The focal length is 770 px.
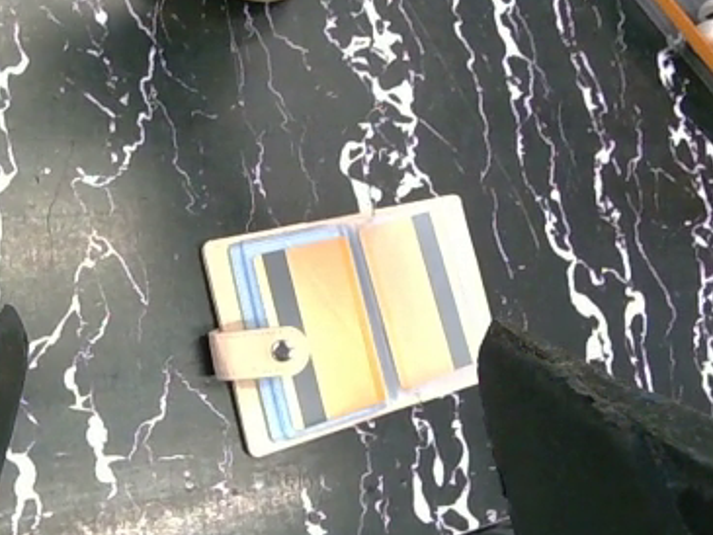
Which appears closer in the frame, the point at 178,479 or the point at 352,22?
the point at 178,479

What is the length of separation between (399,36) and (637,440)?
0.385 metres

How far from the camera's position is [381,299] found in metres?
0.402

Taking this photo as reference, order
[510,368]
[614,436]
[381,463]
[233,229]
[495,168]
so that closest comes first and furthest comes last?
1. [614,436]
2. [510,368]
3. [233,229]
4. [381,463]
5. [495,168]

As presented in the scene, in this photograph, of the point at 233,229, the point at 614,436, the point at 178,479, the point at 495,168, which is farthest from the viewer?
the point at 495,168

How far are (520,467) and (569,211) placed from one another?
38.9cm

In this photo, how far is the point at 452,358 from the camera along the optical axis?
422 millimetres

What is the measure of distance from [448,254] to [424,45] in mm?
126

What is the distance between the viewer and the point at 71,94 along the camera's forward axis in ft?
1.100

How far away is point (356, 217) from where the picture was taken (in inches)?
15.99

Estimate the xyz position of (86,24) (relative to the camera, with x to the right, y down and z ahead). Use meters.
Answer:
(-0.127, -0.115, 0.344)

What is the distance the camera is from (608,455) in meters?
0.100

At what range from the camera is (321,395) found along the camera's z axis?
14.75 inches

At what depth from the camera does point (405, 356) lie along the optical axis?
15.98 inches

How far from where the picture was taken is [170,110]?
0.361 metres

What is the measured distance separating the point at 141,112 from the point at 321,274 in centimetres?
11.8

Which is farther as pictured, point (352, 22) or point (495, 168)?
point (495, 168)

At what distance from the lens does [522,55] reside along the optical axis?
0.498 meters

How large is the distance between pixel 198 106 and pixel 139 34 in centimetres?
4.5

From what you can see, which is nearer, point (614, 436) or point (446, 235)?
point (614, 436)

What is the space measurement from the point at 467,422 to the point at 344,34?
22.4 centimetres

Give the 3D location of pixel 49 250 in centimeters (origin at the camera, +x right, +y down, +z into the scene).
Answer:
(-13.4, -0.7, 32.1)

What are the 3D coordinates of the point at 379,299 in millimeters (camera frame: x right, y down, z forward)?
(11, 16, 402)
